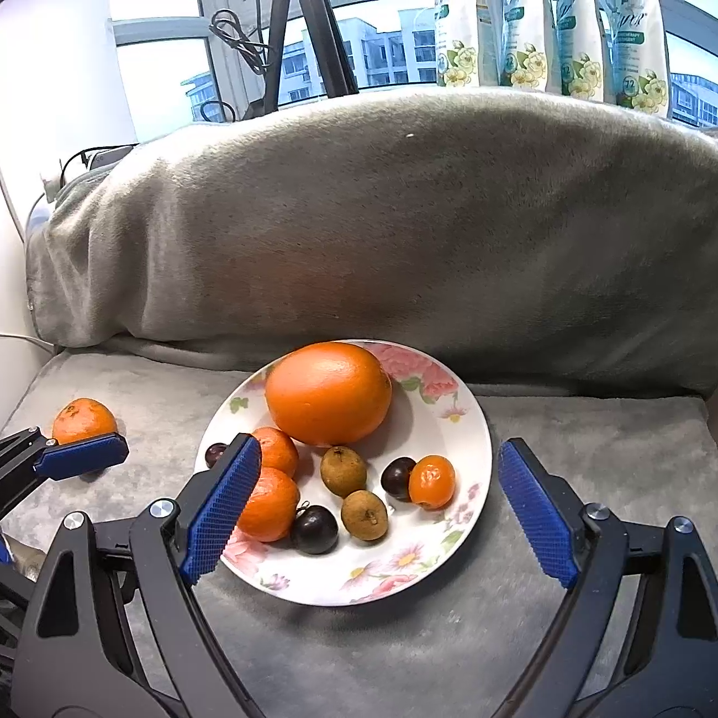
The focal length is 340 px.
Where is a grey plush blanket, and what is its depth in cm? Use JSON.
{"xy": [593, 248], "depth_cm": 15.0}
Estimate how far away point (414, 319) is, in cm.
21.9
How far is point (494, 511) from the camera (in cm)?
17.3
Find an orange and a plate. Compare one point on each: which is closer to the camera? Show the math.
Orange: at (329, 392), depth ≈ 18.1 cm
Plate: at (433, 415), depth ≈ 21.0 cm
Comparison: 18.1 < 21.0
Closer to the camera: orange
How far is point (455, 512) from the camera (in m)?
0.155
